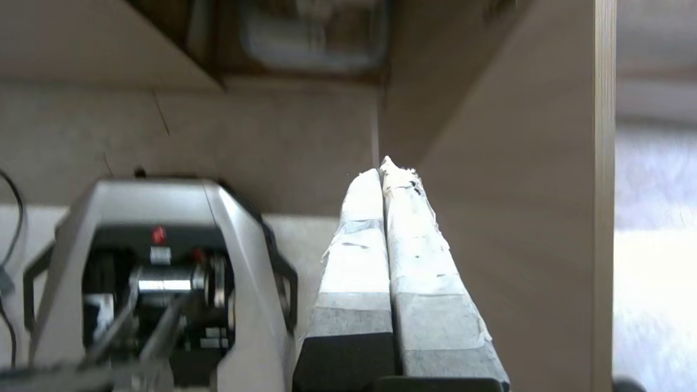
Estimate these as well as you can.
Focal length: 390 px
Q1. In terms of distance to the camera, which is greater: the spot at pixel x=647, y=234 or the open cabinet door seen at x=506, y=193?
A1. the spot at pixel x=647, y=234

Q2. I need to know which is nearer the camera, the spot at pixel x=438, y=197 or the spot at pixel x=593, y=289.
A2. the spot at pixel x=593, y=289

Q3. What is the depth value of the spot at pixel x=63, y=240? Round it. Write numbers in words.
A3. eighty-five centimetres

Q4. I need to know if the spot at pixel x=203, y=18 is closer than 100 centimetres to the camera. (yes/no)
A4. yes

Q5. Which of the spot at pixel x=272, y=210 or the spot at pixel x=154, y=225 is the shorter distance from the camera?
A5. the spot at pixel x=154, y=225

